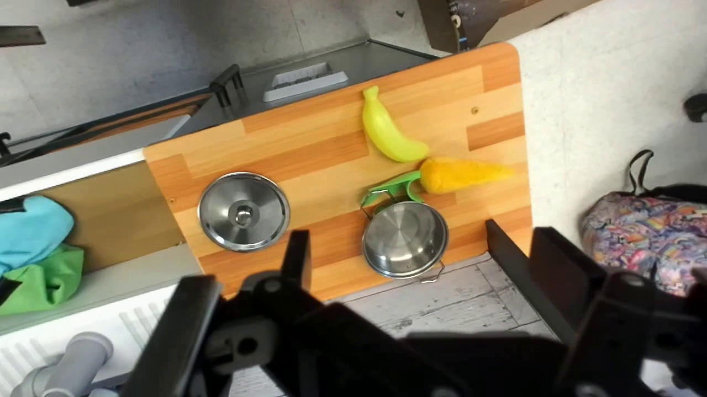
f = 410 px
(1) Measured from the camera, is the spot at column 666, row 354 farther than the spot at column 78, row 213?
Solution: no
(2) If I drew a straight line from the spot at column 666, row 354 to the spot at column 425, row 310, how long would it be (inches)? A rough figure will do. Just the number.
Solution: 14
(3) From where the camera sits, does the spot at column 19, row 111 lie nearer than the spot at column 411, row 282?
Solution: no
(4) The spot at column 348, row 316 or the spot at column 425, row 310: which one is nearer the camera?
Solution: spot at column 348, row 316
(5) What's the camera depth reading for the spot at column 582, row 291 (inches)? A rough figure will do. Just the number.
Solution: 4
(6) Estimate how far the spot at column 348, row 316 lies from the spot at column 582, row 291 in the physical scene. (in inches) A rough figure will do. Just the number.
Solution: 3
